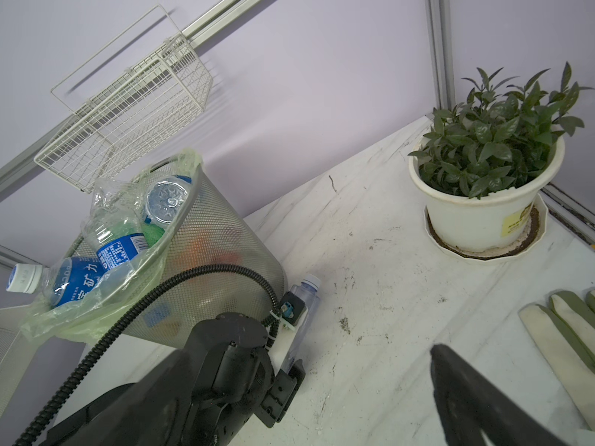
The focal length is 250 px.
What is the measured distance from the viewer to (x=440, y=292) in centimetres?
37.7

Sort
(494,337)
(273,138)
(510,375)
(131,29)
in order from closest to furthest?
(510,375), (494,337), (131,29), (273,138)

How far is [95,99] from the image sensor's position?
49.9 cm

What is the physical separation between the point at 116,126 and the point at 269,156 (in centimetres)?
32.8

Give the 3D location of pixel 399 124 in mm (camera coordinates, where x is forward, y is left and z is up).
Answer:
(648, -273, 245)

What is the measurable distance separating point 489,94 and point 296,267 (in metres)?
0.414

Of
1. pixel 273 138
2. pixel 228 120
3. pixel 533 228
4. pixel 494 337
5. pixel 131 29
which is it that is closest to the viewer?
pixel 494 337

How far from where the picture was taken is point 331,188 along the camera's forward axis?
0.625m

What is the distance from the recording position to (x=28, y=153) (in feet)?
1.779

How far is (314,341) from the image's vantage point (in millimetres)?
431

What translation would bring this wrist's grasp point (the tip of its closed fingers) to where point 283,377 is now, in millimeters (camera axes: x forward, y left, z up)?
(225, 20, -133)

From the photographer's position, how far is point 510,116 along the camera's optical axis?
0.268 m

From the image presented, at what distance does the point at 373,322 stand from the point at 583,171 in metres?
0.382

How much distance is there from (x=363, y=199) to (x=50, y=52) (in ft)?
2.069

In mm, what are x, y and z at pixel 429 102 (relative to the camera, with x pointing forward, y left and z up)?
(618, -338, 288)

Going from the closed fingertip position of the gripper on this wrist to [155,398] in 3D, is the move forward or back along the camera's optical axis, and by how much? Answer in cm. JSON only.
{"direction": "back", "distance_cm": 1.8}

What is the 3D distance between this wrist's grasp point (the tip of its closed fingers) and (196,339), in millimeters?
168

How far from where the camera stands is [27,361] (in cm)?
58.4

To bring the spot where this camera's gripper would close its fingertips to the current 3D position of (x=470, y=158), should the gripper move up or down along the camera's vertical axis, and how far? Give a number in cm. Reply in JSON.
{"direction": "up", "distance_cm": 11.6}

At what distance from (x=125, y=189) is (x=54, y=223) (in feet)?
1.338

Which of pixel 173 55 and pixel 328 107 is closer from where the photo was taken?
pixel 173 55

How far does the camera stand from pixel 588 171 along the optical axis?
0.350m

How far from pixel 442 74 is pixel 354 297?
1.677 feet

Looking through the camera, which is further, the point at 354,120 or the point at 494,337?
the point at 354,120

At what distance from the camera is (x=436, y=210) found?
35.3 centimetres

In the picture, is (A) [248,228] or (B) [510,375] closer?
(B) [510,375]

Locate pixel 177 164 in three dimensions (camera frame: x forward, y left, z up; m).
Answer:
(0.423, 0.197, 0.091)
